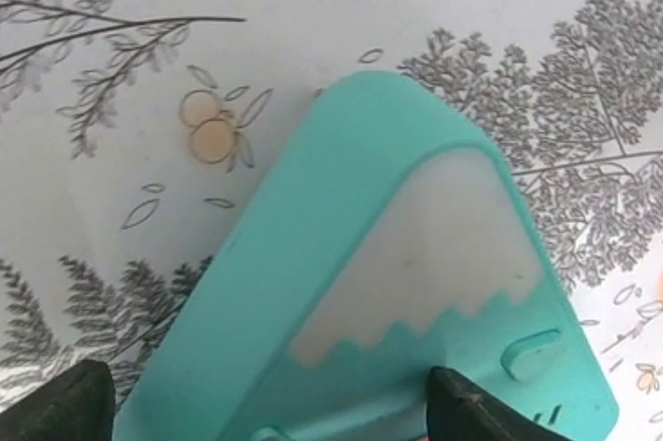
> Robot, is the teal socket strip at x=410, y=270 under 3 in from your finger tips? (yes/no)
Yes.
